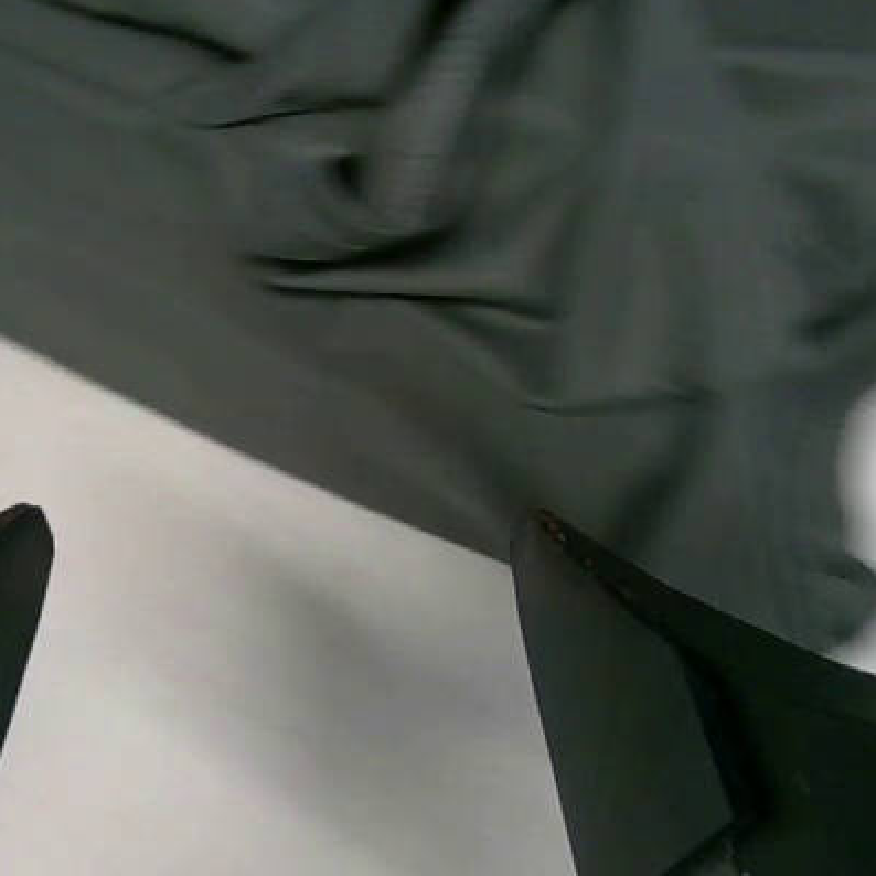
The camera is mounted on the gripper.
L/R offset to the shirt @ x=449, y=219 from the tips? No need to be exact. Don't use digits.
forty millimetres to the right
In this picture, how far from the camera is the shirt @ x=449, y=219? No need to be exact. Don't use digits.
two hundred thirty-five millimetres
